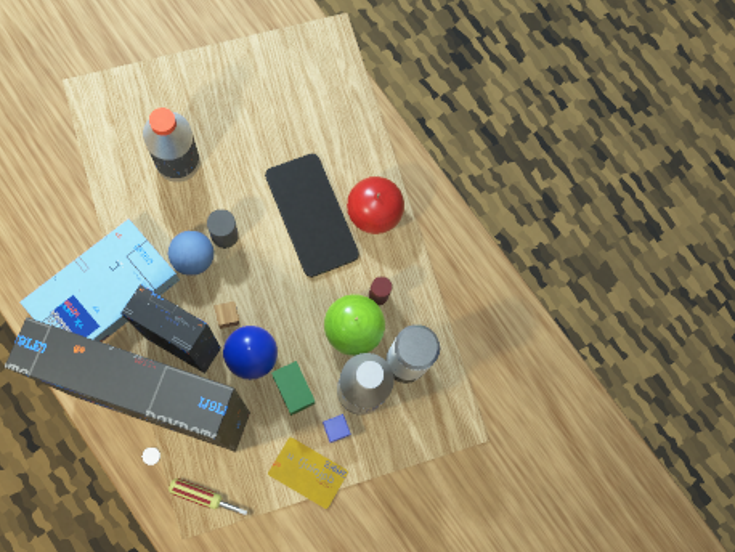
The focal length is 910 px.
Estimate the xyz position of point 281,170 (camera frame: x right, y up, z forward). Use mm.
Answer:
(-113, 139, 1210)

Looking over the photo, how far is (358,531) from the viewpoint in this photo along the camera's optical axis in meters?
1.119

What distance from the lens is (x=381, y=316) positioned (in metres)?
1.125

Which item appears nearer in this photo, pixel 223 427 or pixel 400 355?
pixel 223 427

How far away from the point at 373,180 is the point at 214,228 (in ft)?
0.683

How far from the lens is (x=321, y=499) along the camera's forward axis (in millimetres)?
1122

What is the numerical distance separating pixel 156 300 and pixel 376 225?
30.3 cm

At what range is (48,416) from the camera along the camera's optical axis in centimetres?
188.1

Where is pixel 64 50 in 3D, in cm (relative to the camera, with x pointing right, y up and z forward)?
(-40.6, 30.3, 124.0)

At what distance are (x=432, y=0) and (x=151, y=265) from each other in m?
1.280

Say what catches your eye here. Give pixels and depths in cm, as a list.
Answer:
- box (101, 284): 112.9 cm
- ball (191, 252): 112.7 cm
- block (292, 387): 111.1 cm
- card (308, 472): 112.9 cm

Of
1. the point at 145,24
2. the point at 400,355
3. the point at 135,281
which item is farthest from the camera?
the point at 145,24

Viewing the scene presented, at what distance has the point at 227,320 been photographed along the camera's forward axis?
3.743ft

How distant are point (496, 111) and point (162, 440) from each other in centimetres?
126.8

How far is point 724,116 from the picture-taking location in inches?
84.52

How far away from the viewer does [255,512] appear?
3.656 ft

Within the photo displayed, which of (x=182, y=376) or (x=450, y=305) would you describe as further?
(x=450, y=305)

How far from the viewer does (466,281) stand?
47.37 inches
